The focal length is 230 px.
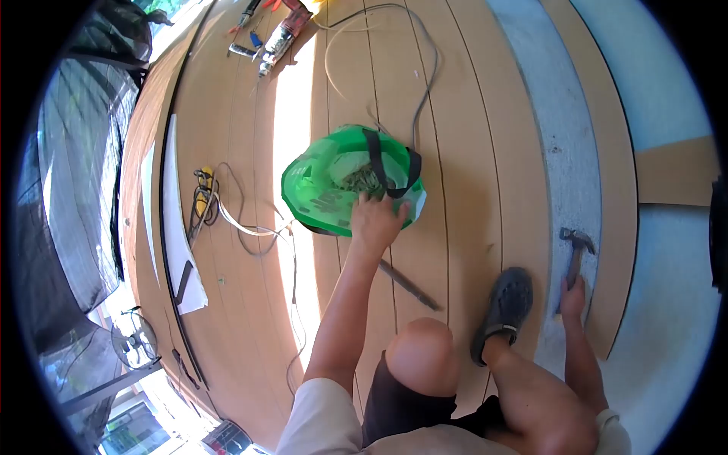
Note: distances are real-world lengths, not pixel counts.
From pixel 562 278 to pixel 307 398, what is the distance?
707mm

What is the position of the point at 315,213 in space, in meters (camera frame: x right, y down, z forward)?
(-0.123, -0.045, 0.491)

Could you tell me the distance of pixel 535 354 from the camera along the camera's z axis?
0.55m

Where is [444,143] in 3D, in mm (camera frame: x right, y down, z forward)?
(189, -238, 563)

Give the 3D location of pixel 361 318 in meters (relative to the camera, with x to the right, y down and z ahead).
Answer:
(-0.019, 0.147, 0.387)

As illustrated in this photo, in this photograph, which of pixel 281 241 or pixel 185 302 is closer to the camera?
pixel 281 241

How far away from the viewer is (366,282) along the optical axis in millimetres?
395

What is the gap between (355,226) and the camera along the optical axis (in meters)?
0.44

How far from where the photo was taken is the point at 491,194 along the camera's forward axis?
0.55m

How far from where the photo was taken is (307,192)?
531 millimetres

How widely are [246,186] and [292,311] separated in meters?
0.46

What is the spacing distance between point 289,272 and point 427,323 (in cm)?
48.7

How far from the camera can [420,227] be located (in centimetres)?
60.7

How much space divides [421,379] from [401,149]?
41.9cm

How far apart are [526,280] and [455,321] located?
0.23 meters

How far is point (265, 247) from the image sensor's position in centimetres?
72.6

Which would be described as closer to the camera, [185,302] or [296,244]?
[296,244]

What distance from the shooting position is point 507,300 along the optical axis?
0.50m

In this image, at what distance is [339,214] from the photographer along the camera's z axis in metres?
0.51

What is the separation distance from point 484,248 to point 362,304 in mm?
363
